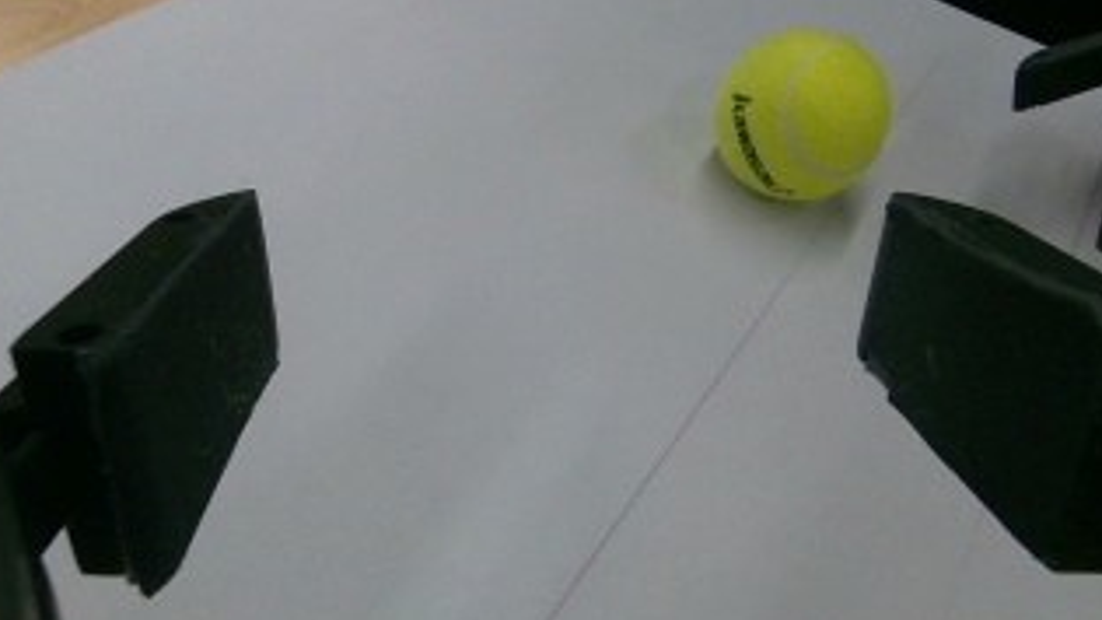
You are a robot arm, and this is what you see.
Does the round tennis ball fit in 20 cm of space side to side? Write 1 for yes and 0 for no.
1

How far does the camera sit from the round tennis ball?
27.7 cm

